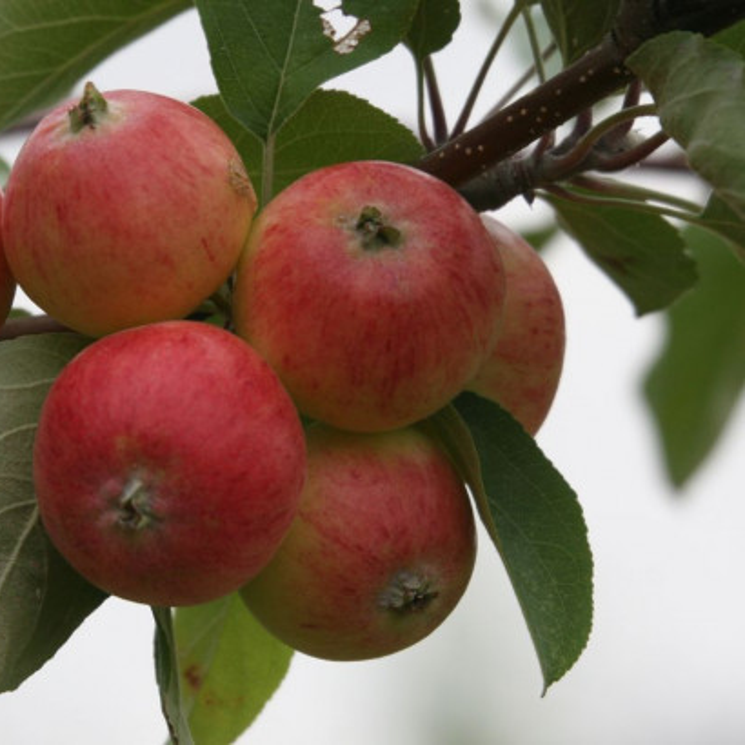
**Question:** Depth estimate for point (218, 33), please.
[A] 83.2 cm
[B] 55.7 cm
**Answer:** B

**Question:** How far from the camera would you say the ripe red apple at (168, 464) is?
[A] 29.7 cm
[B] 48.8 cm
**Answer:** B

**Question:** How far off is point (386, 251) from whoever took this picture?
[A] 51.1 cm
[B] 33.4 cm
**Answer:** A

